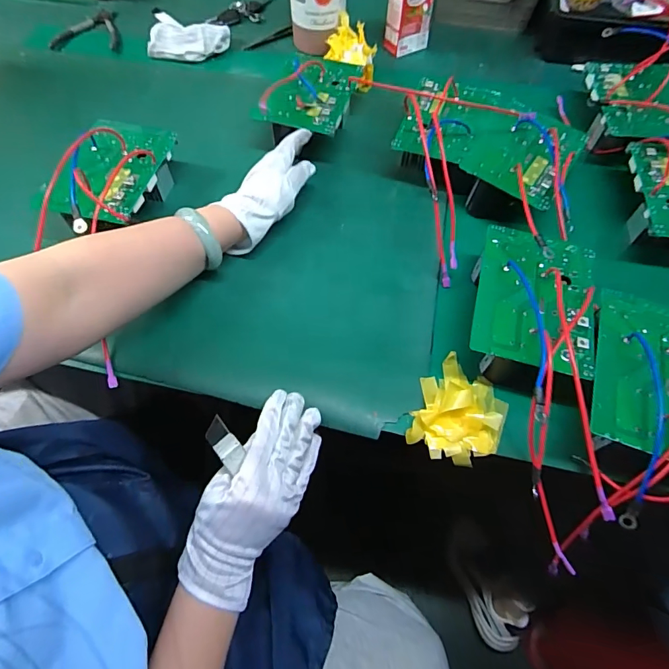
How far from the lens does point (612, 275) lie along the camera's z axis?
0.482 metres

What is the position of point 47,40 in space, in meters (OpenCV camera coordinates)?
(-0.473, -0.484, 0.702)

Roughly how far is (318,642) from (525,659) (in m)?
0.639

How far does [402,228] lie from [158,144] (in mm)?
313

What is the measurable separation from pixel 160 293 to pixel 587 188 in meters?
0.558

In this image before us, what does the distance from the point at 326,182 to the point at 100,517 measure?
46.0 centimetres

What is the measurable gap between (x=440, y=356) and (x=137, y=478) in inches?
14.31

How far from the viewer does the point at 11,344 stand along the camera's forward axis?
306 millimetres

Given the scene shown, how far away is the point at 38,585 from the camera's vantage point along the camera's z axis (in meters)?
0.270

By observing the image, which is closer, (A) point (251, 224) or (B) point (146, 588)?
(B) point (146, 588)

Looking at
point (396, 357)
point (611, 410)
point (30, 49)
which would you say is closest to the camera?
point (611, 410)

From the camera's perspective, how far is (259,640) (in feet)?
1.451

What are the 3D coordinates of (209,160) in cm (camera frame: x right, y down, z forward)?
(-16.8, -23.4, 57.2)

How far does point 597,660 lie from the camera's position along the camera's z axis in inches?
32.33

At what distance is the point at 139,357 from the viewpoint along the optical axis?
43.2cm

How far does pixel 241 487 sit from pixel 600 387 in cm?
31.8

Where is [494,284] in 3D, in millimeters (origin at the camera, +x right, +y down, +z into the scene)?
(158, -49, 421)

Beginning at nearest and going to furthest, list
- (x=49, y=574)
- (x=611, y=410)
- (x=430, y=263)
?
(x=49, y=574), (x=611, y=410), (x=430, y=263)

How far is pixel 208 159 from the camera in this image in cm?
57.3

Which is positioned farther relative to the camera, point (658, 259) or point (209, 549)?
point (658, 259)

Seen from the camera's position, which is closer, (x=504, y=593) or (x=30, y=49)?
(x=30, y=49)

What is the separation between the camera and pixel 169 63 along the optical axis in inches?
27.13

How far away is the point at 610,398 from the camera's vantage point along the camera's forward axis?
36.1 cm
